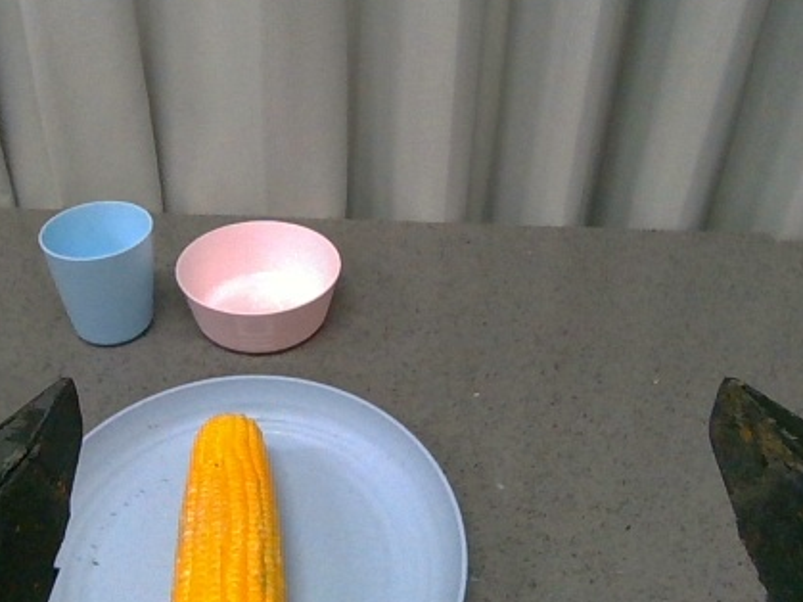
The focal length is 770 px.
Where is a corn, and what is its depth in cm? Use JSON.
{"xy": [229, 591], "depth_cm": 32.6}
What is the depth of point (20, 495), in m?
0.081
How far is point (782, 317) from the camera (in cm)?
57.6
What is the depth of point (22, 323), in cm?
57.4
